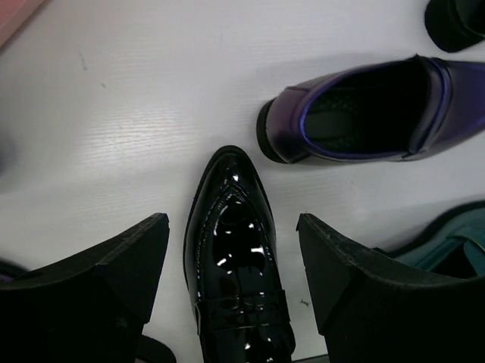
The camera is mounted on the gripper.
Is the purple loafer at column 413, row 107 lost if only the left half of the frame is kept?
yes
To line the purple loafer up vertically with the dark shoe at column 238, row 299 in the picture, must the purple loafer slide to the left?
yes
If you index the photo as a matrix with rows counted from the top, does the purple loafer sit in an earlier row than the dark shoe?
yes
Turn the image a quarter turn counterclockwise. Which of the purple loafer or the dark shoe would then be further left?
the purple loafer
